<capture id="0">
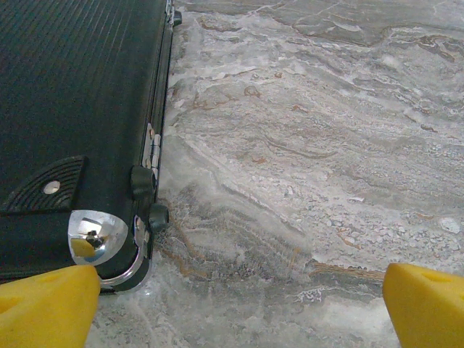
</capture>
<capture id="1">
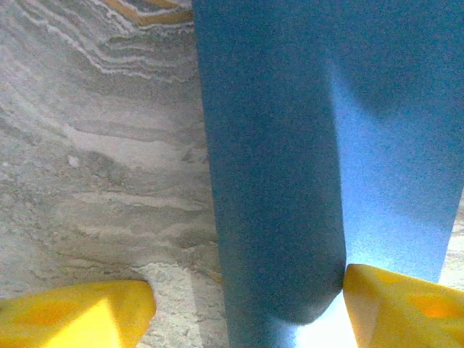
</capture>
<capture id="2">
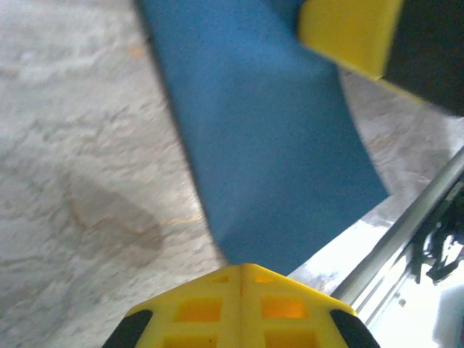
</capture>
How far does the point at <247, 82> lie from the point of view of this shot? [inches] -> 4.3 inches
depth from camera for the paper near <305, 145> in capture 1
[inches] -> 3.0 inches
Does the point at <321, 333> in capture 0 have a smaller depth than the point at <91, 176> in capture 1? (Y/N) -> N
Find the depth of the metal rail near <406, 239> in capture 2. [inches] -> 10.8 inches
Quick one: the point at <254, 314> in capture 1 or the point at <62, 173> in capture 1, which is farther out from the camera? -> The point at <254, 314> in capture 1
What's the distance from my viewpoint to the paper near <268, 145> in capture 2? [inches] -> 4.8 inches
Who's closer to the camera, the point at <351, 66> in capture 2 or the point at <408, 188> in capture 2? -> The point at <351, 66> in capture 2
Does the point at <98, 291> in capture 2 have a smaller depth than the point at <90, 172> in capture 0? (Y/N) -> Y
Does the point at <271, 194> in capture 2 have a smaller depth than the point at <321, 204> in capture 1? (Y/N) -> N
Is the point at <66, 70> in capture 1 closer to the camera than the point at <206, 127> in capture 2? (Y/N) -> Y
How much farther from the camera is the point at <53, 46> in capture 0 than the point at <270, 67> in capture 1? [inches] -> 3.7 inches
